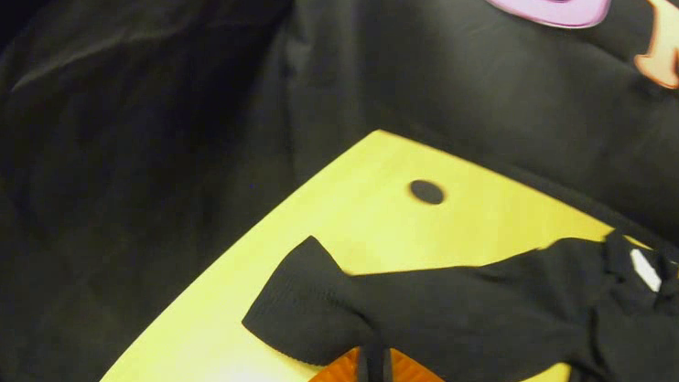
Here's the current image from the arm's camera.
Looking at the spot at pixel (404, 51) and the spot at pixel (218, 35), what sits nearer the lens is the spot at pixel (218, 35).
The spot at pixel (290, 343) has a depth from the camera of 18.1 centimeters.
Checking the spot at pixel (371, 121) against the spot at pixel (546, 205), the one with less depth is the spot at pixel (546, 205).
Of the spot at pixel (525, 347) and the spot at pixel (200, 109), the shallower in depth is the spot at pixel (525, 347).
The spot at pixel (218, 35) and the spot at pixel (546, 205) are 66.0 centimeters apart.
